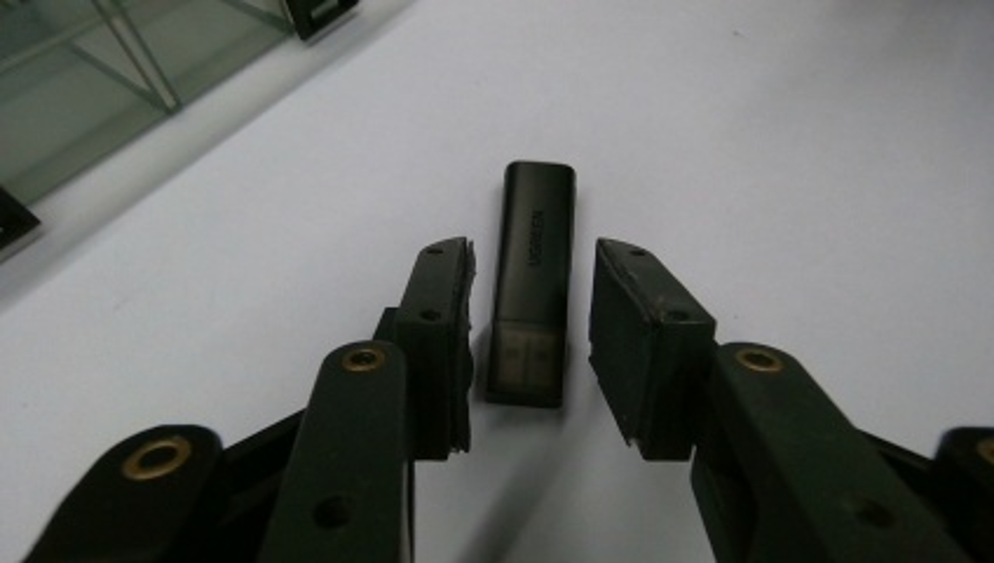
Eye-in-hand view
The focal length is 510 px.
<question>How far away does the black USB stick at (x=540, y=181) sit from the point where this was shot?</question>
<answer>Approx. 5.0 in</answer>
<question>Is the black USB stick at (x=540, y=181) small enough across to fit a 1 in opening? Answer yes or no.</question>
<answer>Yes</answer>
